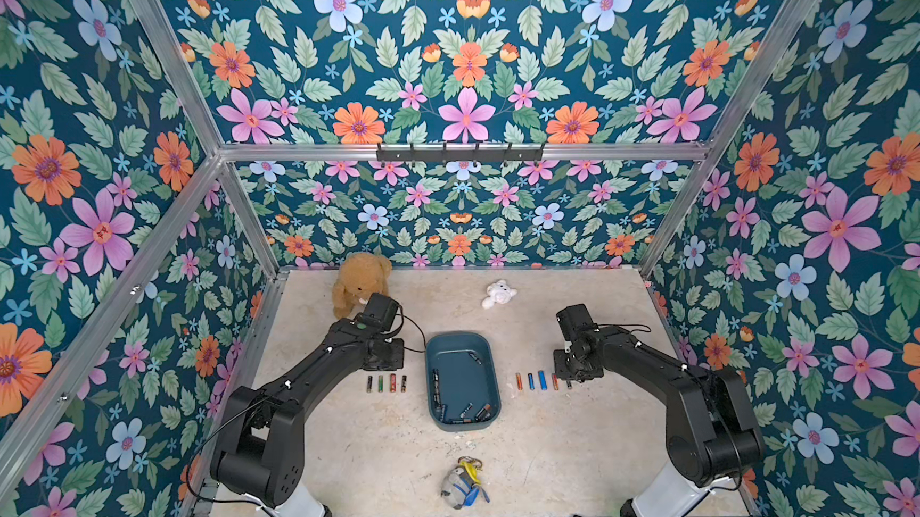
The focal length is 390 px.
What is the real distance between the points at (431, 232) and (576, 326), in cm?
55.5
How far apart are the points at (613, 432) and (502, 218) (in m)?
0.63
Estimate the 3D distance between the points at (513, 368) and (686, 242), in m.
0.60
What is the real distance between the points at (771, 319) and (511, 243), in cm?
64.7
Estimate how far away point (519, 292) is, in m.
1.16
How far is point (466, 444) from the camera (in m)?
0.89
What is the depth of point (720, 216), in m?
0.95
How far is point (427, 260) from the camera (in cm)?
124.7
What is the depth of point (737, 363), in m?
0.91
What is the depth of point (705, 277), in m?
1.00
